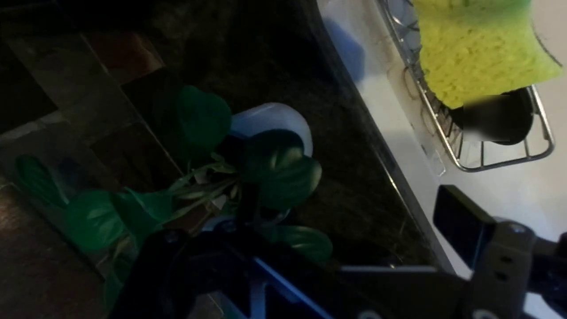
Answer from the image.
In camera coordinates, pixel <383, 126> has a depth of 10 inches.
Comparing pixel <505, 301> with pixel <417, 190>, the nearer to the camera is pixel <505, 301>.
Between pixel <505, 301> and pixel <55, 245>, the distance is 9 inches.
The distance from pixel <64, 111> to pixel <383, 126> is 9 inches.
